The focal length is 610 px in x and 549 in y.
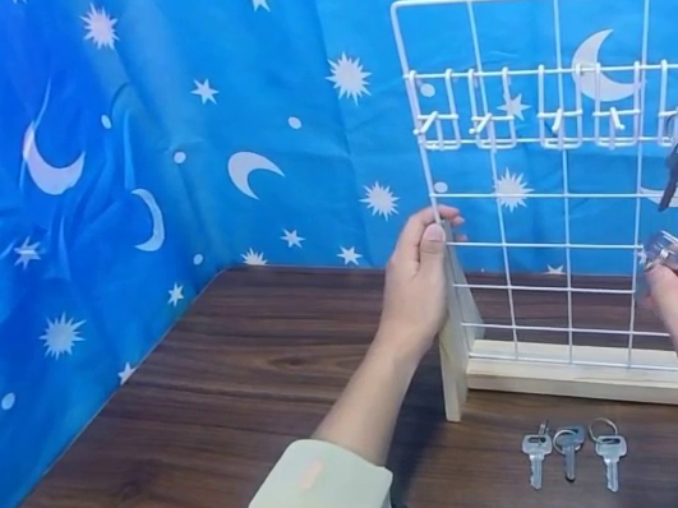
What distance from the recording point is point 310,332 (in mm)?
696

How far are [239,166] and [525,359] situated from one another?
1.347 ft

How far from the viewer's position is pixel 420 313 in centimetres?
43.3

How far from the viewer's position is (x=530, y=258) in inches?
26.61

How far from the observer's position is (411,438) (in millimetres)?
537

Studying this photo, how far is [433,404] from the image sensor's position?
56.3 cm

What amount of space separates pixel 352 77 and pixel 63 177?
0.275 m

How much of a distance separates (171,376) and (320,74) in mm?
379

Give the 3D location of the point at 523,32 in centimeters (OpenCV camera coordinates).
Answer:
(16.7, -22.6, 53.8)

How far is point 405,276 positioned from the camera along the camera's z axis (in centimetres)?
44.9

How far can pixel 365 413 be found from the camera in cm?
40.2

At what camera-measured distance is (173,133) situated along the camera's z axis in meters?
0.731

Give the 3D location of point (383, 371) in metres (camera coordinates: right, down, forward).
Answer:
(0.031, 0.088, 0.420)

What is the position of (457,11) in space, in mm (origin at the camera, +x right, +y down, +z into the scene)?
(106, -244, 541)

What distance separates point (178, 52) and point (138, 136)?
0.347 feet

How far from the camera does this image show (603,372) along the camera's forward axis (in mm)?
498
